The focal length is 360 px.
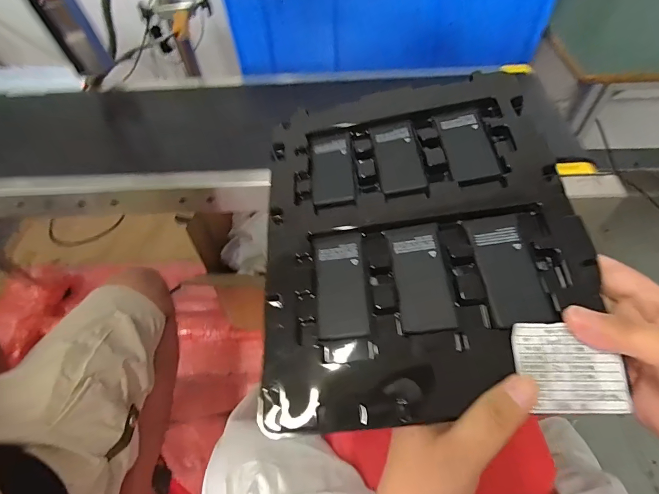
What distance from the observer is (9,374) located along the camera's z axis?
18.74 inches

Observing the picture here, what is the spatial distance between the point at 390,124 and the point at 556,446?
2.367 feet

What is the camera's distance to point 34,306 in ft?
3.561

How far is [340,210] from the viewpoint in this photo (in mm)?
281

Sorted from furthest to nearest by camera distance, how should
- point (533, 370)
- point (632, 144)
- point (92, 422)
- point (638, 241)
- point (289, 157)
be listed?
point (632, 144) → point (638, 241) → point (92, 422) → point (289, 157) → point (533, 370)

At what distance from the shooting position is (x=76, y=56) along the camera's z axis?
0.505 meters

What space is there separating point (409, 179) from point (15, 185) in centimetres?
47.0

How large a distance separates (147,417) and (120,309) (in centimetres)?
18.8

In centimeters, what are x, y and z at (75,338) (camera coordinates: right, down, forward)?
(-35.8, 12.9, 51.1)

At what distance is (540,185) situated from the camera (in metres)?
0.258

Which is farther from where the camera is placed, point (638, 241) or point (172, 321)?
point (638, 241)

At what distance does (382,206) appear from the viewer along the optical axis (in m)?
0.277

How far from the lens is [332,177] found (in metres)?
0.301

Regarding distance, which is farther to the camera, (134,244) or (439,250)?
(134,244)

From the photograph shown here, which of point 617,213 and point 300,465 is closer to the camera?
point 300,465

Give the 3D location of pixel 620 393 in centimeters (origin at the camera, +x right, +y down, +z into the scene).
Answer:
(16.7, 8.4, 20.7)

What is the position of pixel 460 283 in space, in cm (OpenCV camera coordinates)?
(8.6, 2.4, 24.0)

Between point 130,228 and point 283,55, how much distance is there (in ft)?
3.272

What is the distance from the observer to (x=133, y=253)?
4.533 feet

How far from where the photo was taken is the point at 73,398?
464 mm

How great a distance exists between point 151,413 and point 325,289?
535 millimetres

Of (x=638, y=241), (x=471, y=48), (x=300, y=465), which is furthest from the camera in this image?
(x=638, y=241)

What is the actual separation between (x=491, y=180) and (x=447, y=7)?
0.514m
